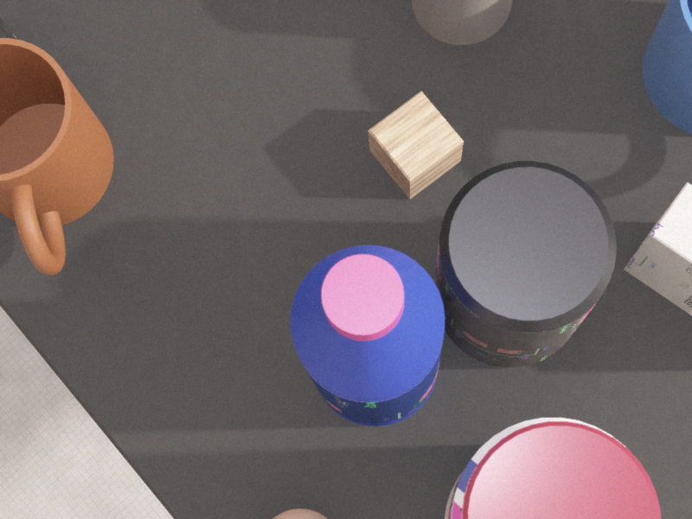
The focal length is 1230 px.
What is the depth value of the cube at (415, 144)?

Around 60.5 cm.

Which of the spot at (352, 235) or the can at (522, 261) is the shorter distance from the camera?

The can at (522, 261).

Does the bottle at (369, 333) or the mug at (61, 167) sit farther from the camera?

The mug.

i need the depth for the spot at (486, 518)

Around 45.8 cm.

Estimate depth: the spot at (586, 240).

Around 51.1 cm.

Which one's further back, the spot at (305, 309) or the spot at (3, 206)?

The spot at (3, 206).

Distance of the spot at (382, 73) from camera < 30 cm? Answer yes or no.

No.

